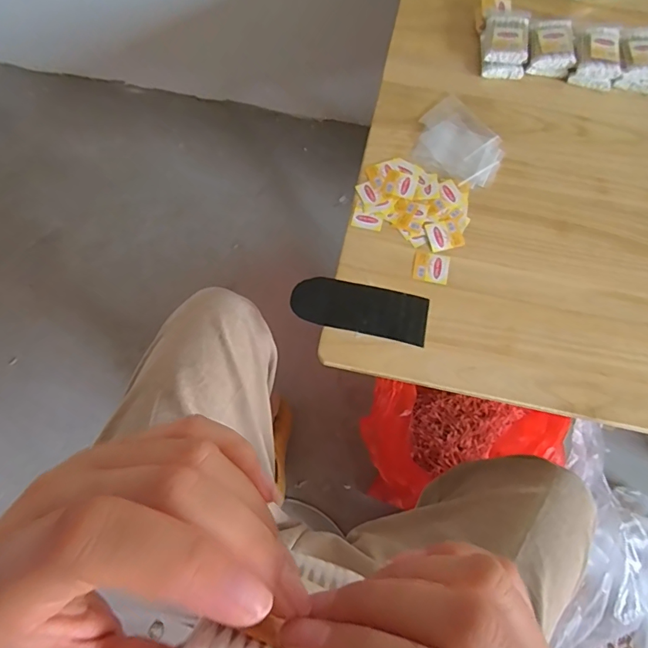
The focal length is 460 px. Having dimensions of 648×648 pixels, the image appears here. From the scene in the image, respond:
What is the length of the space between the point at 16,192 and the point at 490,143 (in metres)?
1.203

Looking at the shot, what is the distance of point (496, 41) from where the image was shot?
63.8 cm

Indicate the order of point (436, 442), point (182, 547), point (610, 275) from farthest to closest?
point (436, 442), point (610, 275), point (182, 547)

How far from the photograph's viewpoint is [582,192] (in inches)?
23.89

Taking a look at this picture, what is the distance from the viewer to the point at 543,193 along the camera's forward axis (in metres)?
0.609

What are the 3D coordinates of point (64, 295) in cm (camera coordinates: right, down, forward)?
(-63.1, -6.9, 111.2)

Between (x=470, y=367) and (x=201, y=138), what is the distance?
1.010 meters

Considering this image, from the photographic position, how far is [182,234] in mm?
1155

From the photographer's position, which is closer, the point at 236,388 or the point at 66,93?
the point at 236,388

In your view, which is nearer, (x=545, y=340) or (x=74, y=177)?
(x=545, y=340)

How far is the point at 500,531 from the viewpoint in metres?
0.488

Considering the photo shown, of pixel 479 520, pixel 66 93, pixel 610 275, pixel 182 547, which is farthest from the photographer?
pixel 66 93

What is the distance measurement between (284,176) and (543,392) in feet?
2.794

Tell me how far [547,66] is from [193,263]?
0.829 metres

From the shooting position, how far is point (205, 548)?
111 millimetres

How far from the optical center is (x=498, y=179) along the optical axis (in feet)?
2.010

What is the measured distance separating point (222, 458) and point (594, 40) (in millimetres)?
754

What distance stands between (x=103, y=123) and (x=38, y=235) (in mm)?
361

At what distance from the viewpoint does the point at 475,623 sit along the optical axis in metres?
0.120

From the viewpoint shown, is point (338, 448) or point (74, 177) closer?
point (338, 448)

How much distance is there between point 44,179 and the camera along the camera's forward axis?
4.006 ft

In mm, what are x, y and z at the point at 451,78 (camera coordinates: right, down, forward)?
(184, -355, 661)

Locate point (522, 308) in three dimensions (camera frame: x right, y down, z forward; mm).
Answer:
(243, -19, 559)
